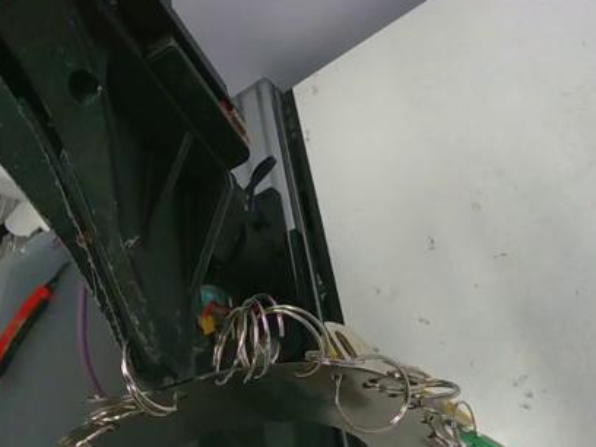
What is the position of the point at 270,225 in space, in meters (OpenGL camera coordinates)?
(-0.026, -0.002, -0.550)

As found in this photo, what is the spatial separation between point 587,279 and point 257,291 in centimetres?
27.4

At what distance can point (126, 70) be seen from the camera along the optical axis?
16.7 centimetres

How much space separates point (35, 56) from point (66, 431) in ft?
1.833

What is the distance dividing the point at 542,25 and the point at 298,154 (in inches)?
10.63

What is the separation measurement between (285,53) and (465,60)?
0.815ft

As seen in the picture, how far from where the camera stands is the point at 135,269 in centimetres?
14.6

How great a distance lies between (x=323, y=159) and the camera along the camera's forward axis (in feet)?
1.967

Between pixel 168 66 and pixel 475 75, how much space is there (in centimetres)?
42.1

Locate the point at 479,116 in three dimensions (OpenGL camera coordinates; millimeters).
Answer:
(161, 95, -505)

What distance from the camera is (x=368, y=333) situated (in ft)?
1.525

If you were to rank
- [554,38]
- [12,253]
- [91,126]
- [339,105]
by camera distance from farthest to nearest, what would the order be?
[12,253], [339,105], [554,38], [91,126]

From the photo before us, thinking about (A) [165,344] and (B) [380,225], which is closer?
(A) [165,344]

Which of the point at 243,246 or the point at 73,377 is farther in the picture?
the point at 73,377

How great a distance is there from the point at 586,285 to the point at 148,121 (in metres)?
0.323

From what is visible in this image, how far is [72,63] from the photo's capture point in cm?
14.6

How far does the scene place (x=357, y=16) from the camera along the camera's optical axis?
27.09 inches

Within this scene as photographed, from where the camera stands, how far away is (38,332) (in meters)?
0.726

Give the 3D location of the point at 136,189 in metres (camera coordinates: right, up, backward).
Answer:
(-0.044, 0.009, -0.157)

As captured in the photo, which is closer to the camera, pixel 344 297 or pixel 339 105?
pixel 344 297

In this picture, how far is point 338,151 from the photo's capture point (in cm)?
59.3

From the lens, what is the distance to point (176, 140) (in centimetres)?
18.2

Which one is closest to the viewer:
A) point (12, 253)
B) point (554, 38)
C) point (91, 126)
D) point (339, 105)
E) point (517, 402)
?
point (91, 126)
